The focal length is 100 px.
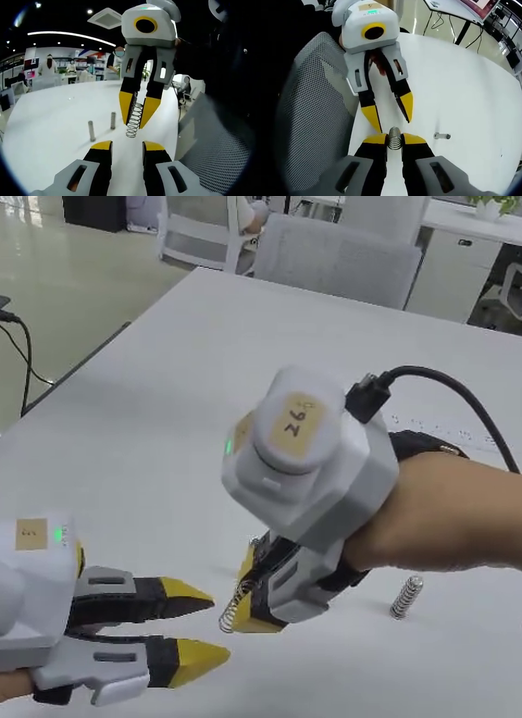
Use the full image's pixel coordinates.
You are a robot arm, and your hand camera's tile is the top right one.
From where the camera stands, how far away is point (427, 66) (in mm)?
279

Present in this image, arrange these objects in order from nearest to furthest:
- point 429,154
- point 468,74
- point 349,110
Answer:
point 429,154 < point 349,110 < point 468,74

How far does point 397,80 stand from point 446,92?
18.4 cm

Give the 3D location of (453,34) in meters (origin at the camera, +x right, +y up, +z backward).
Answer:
(1.358, 1.357, -1.479)

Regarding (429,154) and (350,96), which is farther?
(350,96)

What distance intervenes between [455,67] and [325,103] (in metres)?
0.394

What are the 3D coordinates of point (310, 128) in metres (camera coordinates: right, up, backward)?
(-0.163, -0.065, -0.142)

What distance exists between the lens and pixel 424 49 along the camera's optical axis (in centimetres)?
30.5

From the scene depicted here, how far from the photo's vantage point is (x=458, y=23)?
168.4 centimetres

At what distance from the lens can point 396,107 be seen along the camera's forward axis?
23.8cm

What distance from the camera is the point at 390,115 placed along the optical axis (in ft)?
0.762

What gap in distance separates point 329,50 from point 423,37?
1.134 ft

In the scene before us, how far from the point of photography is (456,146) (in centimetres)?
19.5

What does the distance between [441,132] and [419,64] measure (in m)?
0.206

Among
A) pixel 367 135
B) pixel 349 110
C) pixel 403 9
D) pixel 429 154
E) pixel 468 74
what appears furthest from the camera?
pixel 403 9

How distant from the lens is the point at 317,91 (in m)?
0.155

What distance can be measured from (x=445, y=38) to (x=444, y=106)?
6.261ft

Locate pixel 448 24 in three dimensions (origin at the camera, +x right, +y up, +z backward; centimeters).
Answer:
(145.4, 181.2, -162.4)

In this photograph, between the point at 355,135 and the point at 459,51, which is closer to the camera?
the point at 355,135

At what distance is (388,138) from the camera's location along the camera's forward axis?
108 mm

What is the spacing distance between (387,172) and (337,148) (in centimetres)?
14.0

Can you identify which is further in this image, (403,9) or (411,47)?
(403,9)

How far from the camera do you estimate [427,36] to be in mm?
333
